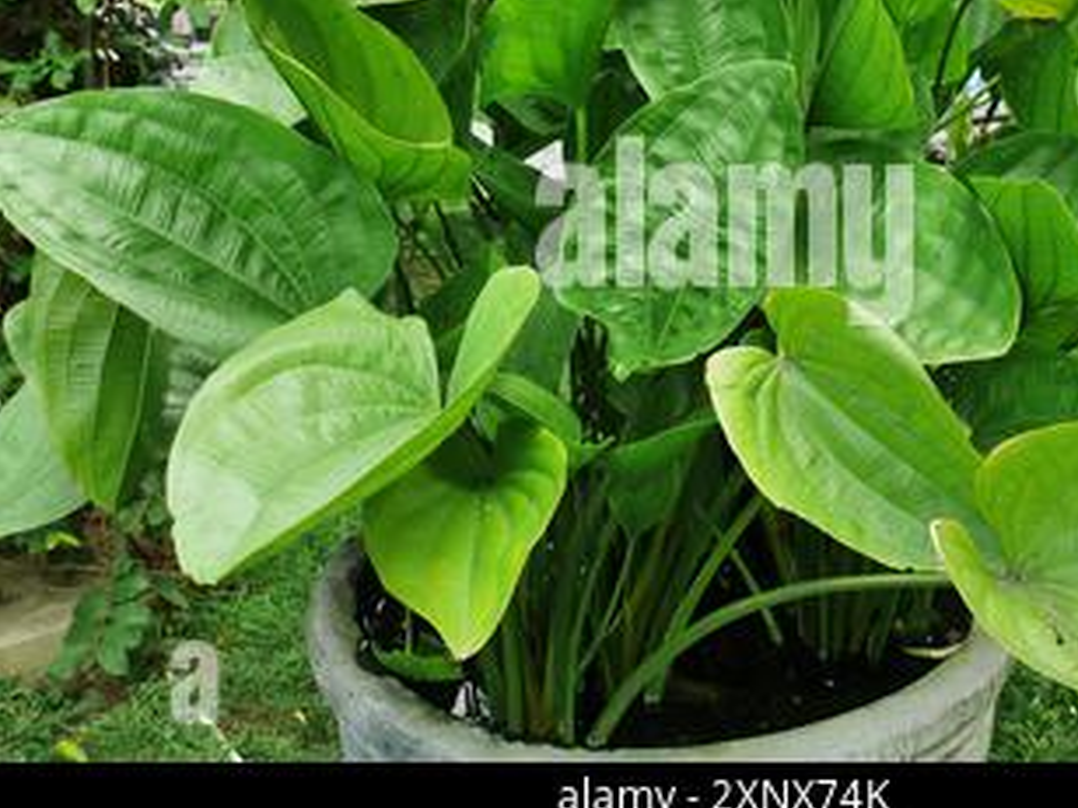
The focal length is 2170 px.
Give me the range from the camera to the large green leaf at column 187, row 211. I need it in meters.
Approximately 1.40m.
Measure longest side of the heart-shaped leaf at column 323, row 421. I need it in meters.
Maybe 0.25m.
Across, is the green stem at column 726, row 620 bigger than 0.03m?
nope
